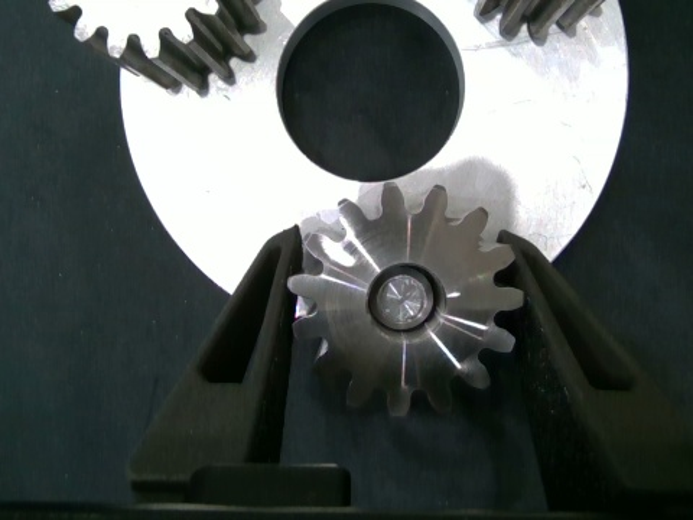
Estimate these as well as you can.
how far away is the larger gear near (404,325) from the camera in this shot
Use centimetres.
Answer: 9.9
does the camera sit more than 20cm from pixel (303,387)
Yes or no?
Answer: no
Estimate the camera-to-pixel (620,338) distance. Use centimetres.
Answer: 14.0
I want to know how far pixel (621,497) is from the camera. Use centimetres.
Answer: 6.4
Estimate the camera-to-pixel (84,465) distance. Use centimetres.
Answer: 14.8
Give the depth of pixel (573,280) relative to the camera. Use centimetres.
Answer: 13.8
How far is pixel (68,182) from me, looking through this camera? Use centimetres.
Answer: 14.1
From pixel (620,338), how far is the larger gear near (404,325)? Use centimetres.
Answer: 8.2
